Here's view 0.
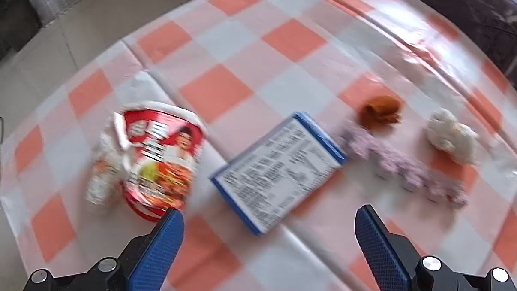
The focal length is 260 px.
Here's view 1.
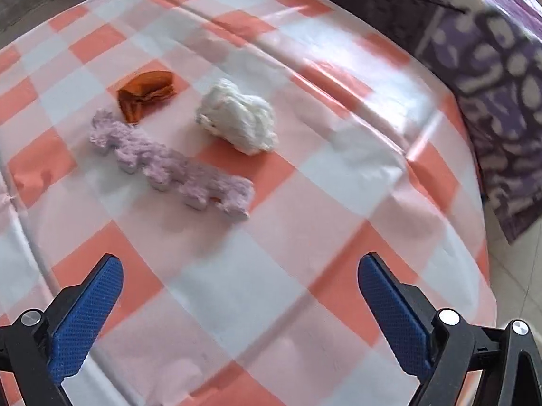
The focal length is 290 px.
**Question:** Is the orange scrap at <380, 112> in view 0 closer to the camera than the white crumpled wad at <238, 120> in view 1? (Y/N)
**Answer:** N.

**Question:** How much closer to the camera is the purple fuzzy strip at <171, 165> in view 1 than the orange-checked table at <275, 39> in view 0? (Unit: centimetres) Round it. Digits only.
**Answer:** 11

